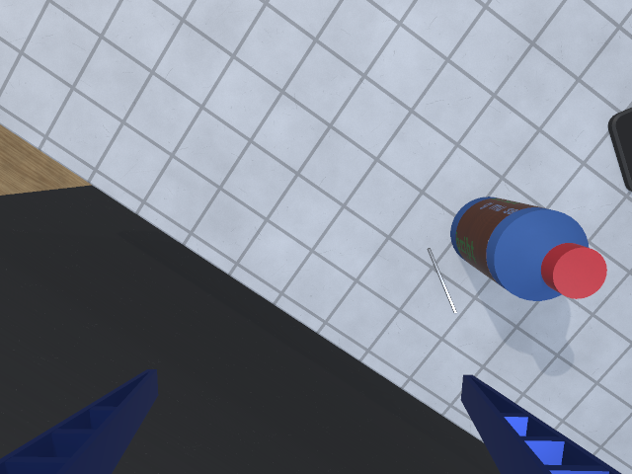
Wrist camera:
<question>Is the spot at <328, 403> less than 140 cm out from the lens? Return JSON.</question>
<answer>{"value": true}</answer>
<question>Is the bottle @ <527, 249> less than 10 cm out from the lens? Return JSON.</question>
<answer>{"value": false}</answer>
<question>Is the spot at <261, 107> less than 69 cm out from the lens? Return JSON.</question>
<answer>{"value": true}</answer>
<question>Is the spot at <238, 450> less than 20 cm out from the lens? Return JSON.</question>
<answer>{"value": false}</answer>
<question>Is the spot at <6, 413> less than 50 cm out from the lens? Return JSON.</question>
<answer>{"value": true}</answer>
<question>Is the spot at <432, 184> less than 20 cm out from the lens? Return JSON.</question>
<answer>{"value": false}</answer>
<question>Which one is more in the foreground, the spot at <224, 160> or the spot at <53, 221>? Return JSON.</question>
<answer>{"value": "spot at <224, 160>"}</answer>
